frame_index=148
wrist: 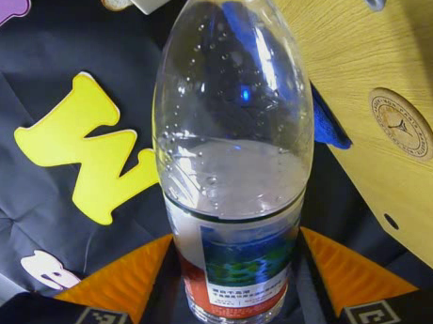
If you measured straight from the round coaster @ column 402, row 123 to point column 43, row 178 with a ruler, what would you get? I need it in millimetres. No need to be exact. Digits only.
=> 805
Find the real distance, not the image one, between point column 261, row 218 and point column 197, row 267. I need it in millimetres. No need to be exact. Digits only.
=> 43
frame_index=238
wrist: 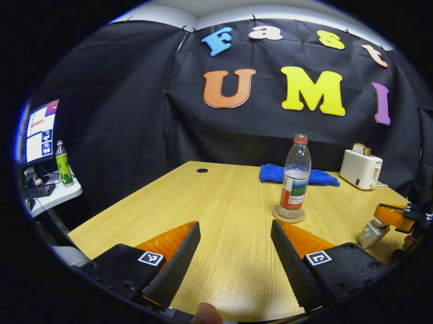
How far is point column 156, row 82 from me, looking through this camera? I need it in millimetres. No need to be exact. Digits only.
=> 676
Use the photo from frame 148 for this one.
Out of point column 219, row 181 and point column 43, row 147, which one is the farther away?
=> point column 43, row 147
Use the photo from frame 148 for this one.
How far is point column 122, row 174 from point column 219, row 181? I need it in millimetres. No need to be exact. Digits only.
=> 640
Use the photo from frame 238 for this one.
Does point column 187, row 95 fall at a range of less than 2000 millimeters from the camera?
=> Yes.
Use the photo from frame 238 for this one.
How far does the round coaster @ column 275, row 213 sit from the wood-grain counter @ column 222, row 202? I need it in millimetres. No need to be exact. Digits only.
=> 149
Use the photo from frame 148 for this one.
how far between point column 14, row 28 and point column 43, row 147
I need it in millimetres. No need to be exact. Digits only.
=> 357
